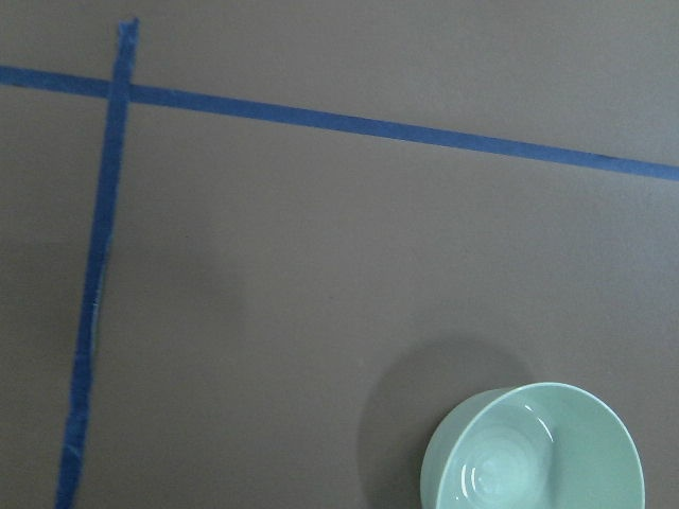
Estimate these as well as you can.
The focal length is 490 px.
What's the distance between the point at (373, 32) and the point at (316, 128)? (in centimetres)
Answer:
I get 7.0 centimetres.
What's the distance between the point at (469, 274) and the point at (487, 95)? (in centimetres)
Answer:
I get 11.2 centimetres.
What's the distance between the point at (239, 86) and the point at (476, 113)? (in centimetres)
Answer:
I get 14.3 centimetres.
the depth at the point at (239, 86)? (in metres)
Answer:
The point at (239, 86) sits about 0.268 metres away.
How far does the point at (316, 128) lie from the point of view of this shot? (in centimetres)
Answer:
27.6 centimetres or so.
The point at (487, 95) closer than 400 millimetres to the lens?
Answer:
yes
